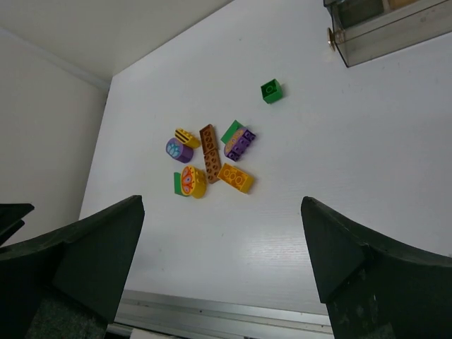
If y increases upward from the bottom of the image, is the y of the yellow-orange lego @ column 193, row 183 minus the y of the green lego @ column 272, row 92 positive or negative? Negative
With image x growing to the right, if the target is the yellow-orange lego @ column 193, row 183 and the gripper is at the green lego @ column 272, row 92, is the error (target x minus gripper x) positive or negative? Negative
